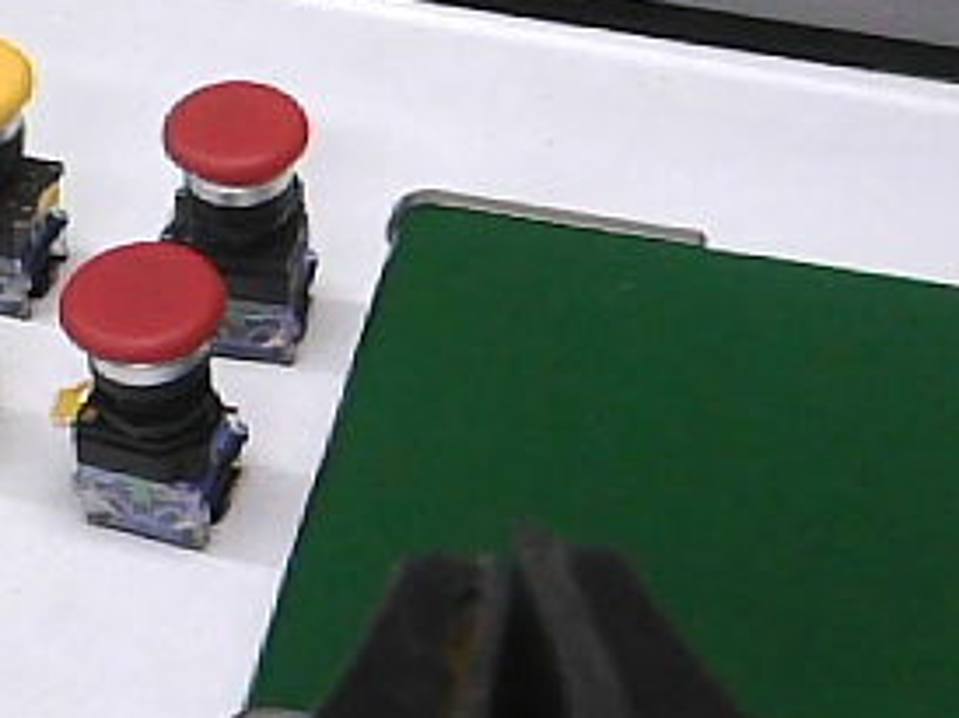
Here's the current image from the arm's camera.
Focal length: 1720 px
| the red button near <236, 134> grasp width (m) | 0.036 |
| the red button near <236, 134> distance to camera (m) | 0.445 |
